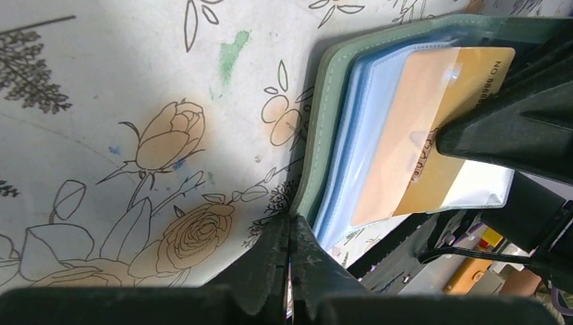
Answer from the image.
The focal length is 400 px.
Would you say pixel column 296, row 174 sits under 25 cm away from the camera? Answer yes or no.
yes
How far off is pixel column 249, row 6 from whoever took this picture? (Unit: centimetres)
Pixel column 249, row 6 is at a depth of 8.7 cm.
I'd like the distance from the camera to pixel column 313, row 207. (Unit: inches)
The z-distance from the camera to pixel column 313, row 207 is 5.9 in.
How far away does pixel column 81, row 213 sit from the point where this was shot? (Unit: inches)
From the viewpoint of this photo, pixel column 81, row 213 is 3.4 in away.
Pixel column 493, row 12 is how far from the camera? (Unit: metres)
Pixel column 493, row 12 is at a depth of 0.181 m.
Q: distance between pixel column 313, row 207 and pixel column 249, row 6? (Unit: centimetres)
Straight-line distance, pixel column 313, row 207 to pixel column 249, row 6: 8.3 cm.
